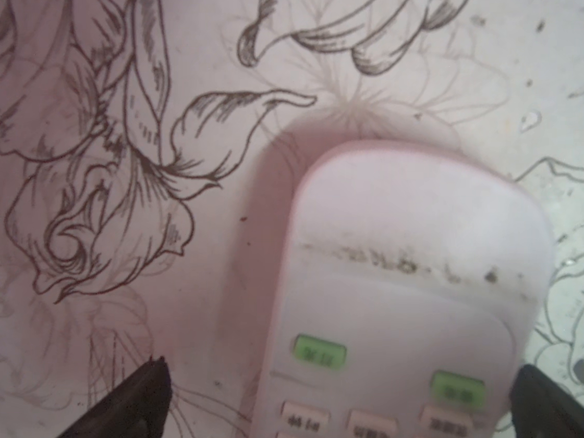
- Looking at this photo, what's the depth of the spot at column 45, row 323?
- 116 millimetres
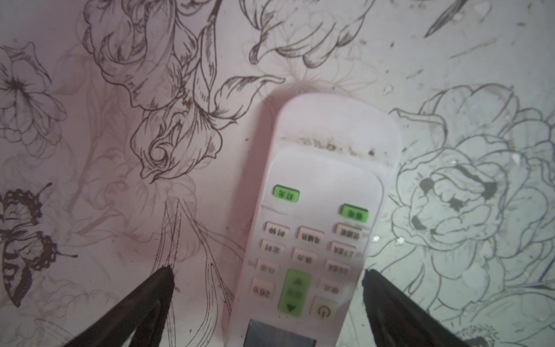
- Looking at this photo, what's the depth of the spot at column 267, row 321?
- 98 millimetres
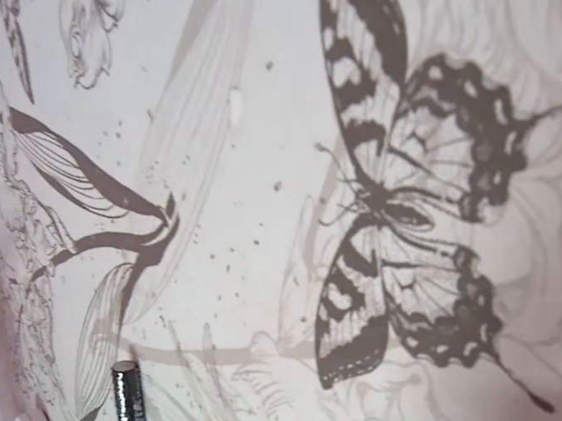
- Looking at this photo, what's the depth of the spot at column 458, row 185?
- 94 millimetres
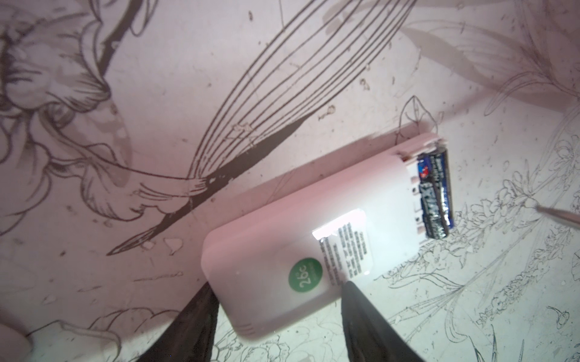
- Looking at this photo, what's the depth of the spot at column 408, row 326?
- 142 millimetres
